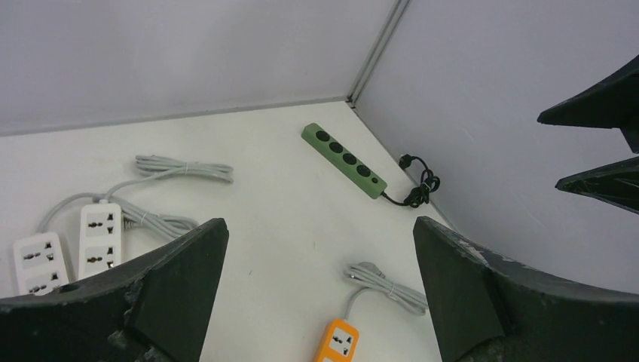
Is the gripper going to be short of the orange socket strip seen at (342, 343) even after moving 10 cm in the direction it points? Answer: no
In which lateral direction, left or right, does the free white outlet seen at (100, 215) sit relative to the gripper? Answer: left
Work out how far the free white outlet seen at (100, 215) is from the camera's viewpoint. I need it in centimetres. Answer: 46.2
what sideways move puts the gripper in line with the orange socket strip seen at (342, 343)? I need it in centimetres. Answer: right by 3.0
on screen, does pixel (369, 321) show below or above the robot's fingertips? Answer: below
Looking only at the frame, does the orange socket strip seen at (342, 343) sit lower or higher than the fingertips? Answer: lower
